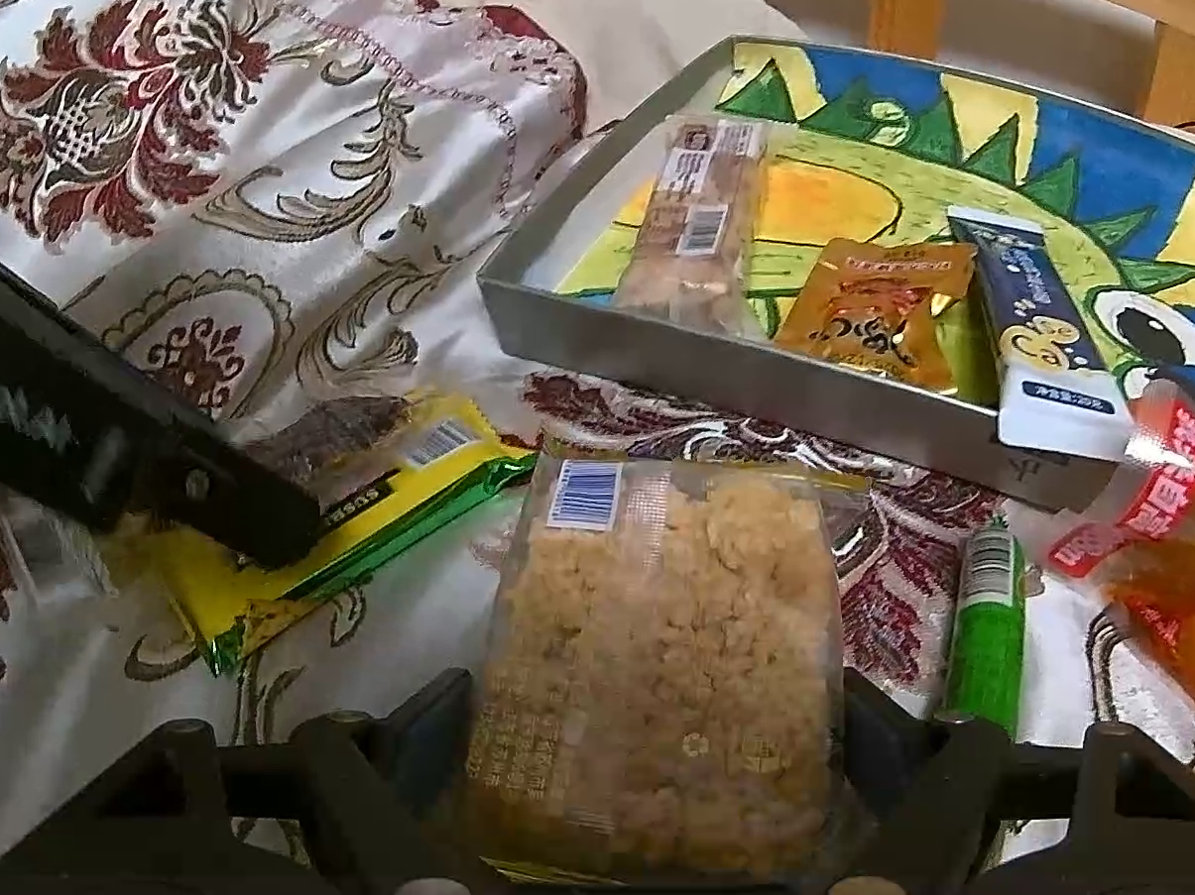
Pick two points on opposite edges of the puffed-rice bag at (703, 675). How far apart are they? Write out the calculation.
Physical size ≈ 6.7 cm
Opposite edges: (483, 663), (841, 684)
Size in the image = sqrt((841 - 483)^2 + (684 - 663)^2) = 359 px
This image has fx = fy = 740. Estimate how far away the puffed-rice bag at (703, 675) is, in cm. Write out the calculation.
Depth = focal length * physical size / size in the image = 740 * 6.7 / 359 = 13.8 cm
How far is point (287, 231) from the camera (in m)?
0.238
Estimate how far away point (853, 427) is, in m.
0.217
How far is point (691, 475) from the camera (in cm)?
16.3
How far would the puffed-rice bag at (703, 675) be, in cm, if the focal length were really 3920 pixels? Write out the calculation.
Depth = focal length * physical size / size in the image = 3920 * 6.7 / 359 = 73.2 cm
